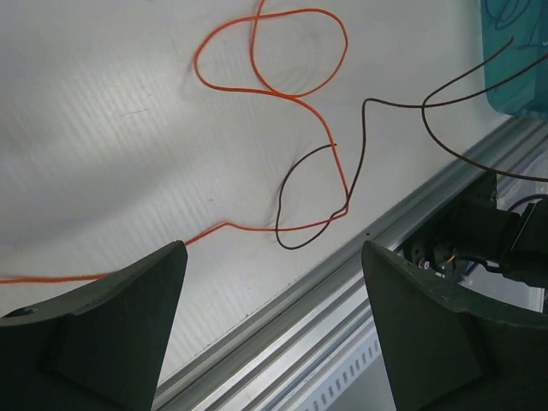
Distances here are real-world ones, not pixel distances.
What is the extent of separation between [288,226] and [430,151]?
206mm

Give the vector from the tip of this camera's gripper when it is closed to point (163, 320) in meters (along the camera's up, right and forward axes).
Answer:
(-0.021, -0.035, -0.027)

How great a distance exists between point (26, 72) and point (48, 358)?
0.519 ft

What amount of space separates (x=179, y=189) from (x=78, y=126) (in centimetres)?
6.6

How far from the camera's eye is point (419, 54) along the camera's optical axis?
0.32 m

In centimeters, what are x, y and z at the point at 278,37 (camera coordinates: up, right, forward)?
(12.5, 1.1, 23.2)

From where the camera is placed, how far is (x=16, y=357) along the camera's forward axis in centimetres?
5.6

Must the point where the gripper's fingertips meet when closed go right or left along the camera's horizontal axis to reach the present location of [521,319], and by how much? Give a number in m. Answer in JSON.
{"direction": "right", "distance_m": 0.052}

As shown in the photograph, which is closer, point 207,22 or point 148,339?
point 148,339

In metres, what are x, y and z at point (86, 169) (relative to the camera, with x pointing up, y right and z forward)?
(0.026, -0.098, 0.187)

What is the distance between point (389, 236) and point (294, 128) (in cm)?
17.5

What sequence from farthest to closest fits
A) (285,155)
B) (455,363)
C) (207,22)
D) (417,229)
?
1. (417,229)
2. (285,155)
3. (207,22)
4. (455,363)

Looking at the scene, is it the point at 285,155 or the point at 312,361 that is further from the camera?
the point at 312,361

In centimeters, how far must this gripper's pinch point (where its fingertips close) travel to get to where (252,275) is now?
12.3

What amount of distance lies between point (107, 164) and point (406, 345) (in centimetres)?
17.5

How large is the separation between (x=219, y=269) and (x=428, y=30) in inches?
11.89

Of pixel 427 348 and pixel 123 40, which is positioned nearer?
pixel 427 348

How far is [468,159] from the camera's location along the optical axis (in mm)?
416

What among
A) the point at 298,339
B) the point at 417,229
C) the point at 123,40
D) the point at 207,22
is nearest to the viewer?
the point at 123,40

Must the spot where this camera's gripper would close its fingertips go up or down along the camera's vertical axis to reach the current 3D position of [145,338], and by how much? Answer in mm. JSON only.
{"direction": "down", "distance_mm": 22}

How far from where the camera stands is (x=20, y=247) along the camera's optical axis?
17.8 cm

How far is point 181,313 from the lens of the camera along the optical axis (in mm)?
242

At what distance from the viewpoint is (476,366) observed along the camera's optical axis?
2.48 inches

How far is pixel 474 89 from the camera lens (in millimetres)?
389

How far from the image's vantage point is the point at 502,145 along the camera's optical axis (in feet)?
1.50

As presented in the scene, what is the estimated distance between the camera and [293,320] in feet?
1.01

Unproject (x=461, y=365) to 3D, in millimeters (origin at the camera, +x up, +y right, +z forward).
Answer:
(-31, 42, 68)
